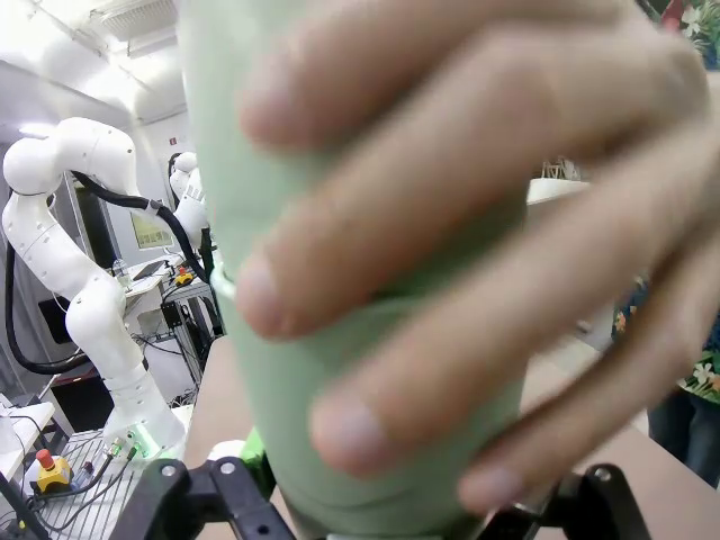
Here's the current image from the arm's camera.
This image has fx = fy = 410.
What's the spatial distance between the spot at pixel [179, 318] and the spot at pixel [152, 33]? Answer in meters.

I get 2.60m.

Looking at this photo, would you say the spot at pixel [179, 394] is nearer to the camera than the spot at pixel [48, 154]? (Y/N)

N

How distant is the spot at pixel [621, 440] from the spot at pixel [179, 394]? Answer in meters.

It's about 2.58m.

In terms of distance from the camera, by what margin does the spot at pixel [179, 318] exceed the spot at pixel [621, 440]? Answer in meters.

About 1.90m.

